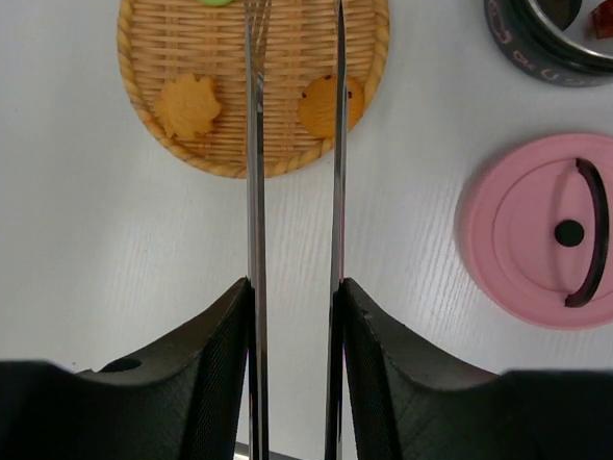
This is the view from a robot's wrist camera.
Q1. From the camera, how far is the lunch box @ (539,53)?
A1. About 21.5 cm.

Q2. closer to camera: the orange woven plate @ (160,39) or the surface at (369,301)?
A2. The surface at (369,301).

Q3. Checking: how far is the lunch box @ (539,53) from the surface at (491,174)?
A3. About 7.0 cm.

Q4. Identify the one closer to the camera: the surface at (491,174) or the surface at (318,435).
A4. The surface at (491,174).

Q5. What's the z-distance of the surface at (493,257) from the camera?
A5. About 25.5 cm.

